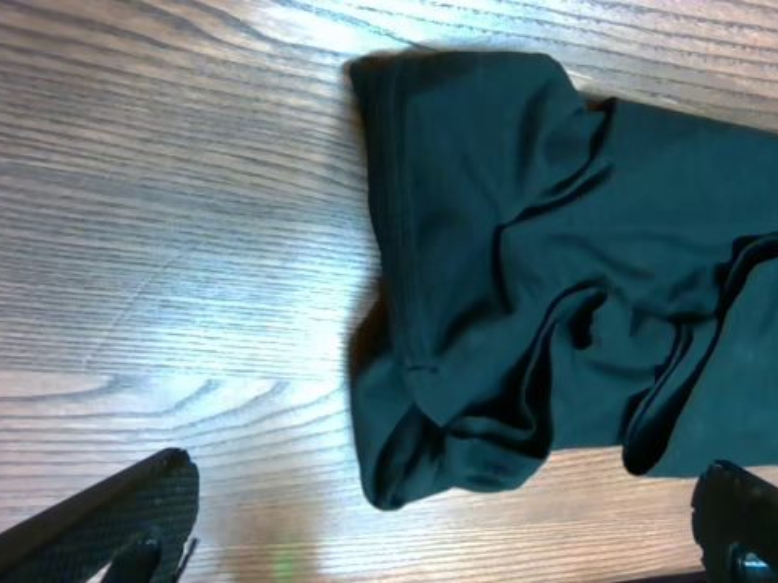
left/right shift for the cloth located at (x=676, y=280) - 12 cm to the right
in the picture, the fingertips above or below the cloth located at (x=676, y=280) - below
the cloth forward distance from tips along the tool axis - 19 cm
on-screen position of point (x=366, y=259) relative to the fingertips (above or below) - above
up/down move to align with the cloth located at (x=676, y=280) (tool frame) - 5 cm down
